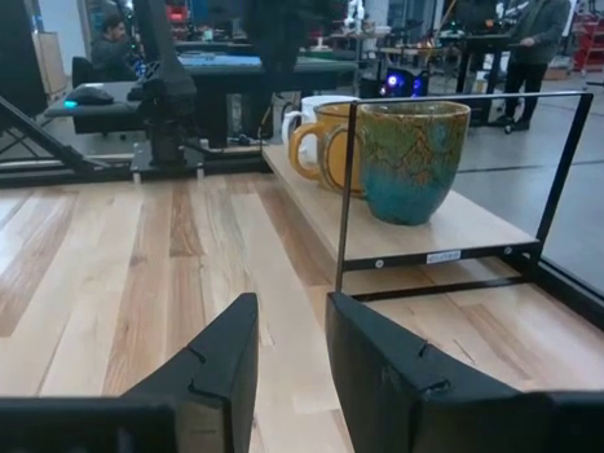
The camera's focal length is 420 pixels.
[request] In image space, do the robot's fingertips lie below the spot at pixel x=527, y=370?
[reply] no
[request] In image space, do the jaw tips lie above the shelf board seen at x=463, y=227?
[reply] no
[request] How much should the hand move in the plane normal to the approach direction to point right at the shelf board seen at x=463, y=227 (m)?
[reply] right by 0.209 m, down by 0.089 m
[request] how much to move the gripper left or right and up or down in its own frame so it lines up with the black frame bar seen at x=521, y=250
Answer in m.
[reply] right by 0.251 m, down by 0.100 m
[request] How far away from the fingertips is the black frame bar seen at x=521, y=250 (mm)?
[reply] about 387 mm
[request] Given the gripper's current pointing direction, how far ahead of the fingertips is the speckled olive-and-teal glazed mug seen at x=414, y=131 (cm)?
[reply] about 29.3 cm
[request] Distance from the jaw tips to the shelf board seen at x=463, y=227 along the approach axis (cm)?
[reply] about 31.3 cm
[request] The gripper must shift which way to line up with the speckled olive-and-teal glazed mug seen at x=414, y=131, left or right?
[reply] right
